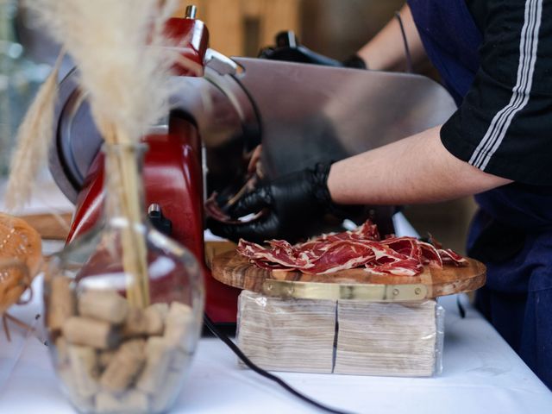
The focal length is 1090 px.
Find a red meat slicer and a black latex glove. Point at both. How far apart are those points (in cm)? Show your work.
Red meat slicer: at (235, 128), depth ~ 147.5 cm
Black latex glove: at (284, 209), depth ~ 136.3 cm
Difference across the image ~ 12.7 cm
Depth difference = 147.5 - 136.3 = 11.2 cm
Straight-line distance = sqrt(difference across the image**2 + depth difference**2) = sqrt(12.7**2 + 11.2**2) = 16.9 cm
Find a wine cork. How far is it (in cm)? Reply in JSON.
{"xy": [155, 365], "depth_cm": 96.7}
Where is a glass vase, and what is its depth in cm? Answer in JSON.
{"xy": [124, 304], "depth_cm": 95.8}
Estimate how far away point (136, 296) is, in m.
0.968
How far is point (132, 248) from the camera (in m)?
0.970
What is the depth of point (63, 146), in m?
1.397
